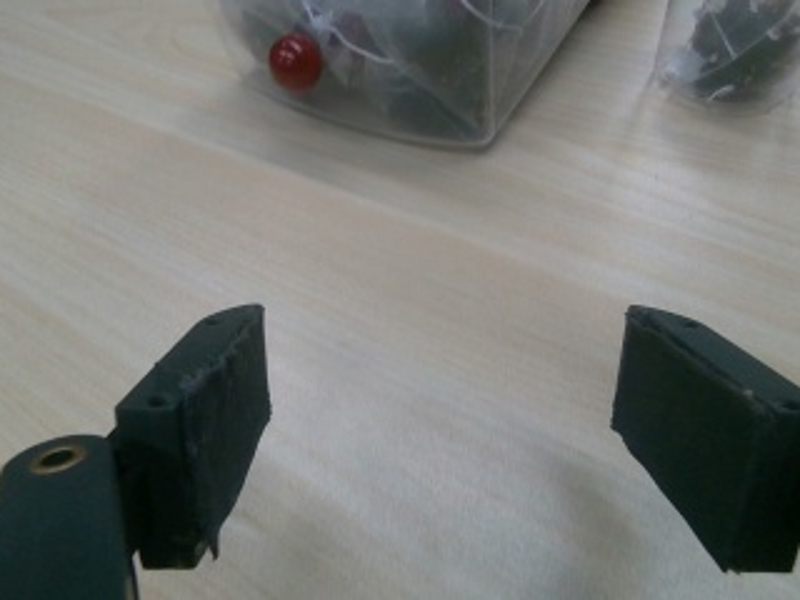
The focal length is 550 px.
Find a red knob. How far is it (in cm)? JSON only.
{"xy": [293, 56], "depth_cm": 17.2}
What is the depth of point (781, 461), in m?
0.064
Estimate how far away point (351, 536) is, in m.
0.114
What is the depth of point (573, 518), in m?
0.113
